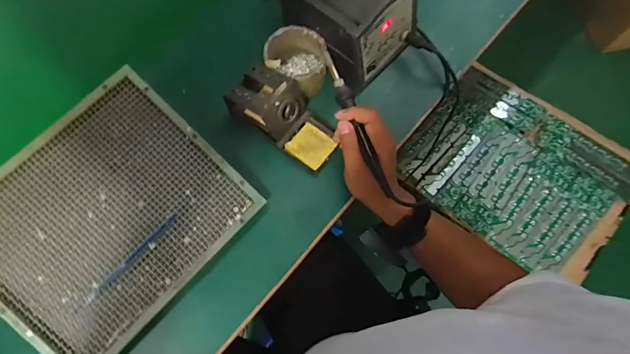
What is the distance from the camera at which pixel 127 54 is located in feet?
2.611

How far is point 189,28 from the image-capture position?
788mm

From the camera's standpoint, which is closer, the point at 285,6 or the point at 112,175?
the point at 112,175

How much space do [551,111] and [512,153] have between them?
17.5cm

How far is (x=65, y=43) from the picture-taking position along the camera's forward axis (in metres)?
0.754

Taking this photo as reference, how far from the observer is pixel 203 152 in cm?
48.7

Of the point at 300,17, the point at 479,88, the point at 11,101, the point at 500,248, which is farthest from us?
the point at 479,88

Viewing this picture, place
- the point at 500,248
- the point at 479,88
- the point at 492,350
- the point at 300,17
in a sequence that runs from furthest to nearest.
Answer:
the point at 479,88 > the point at 500,248 > the point at 300,17 > the point at 492,350

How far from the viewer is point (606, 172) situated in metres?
0.976

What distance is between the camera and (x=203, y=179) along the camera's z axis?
1.591 feet

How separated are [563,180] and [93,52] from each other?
1.118m

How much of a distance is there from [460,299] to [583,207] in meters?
0.637

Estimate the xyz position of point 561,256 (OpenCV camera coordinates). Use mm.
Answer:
(583, 187, 928)

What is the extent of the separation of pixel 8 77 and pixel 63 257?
0.499 m

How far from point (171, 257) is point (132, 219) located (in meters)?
0.067

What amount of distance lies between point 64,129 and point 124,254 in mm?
169

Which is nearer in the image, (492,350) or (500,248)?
(492,350)

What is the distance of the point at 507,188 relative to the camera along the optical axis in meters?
0.963

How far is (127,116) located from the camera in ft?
1.560

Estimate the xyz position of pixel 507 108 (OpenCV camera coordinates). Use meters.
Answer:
(0.503, -0.179, 1.017)

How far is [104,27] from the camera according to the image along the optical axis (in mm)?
773

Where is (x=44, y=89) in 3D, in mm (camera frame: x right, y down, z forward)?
(-547, -177, 749)

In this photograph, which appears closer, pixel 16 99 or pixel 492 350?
pixel 492 350
